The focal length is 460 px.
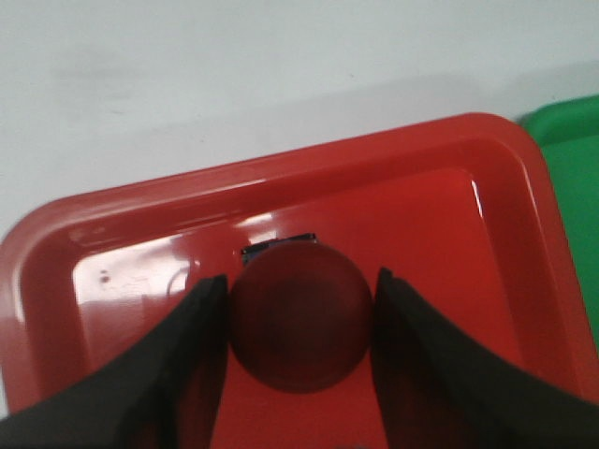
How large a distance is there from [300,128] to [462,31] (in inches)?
4.56

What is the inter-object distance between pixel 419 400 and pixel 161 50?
0.220 metres

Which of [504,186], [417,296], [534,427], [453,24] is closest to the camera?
[534,427]

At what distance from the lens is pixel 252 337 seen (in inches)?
4.43

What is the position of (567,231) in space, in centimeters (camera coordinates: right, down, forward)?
(15.6, 1.6, 27.0)

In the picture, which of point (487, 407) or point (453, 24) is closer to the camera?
point (487, 407)

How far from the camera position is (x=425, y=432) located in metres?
0.082

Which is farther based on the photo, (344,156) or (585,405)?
(344,156)

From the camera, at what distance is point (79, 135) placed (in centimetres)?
23.3

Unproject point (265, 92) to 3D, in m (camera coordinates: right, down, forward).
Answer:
(-0.019, -0.061, 0.251)

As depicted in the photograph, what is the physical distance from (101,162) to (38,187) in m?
0.031

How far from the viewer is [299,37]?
0.846ft

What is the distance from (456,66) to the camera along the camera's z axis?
0.889 feet

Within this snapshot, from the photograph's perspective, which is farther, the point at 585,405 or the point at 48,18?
the point at 48,18

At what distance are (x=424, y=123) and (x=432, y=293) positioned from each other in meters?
0.093

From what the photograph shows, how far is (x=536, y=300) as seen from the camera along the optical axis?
0.803 ft

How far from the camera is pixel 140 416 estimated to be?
0.063 meters

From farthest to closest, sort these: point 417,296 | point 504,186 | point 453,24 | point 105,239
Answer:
point 453,24 → point 504,186 → point 105,239 → point 417,296

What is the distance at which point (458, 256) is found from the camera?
0.260 m

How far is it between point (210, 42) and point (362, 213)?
0.124m

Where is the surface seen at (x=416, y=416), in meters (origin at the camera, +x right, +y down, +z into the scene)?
(0.022, 0.040, 0.087)

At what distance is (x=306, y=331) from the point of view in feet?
0.361
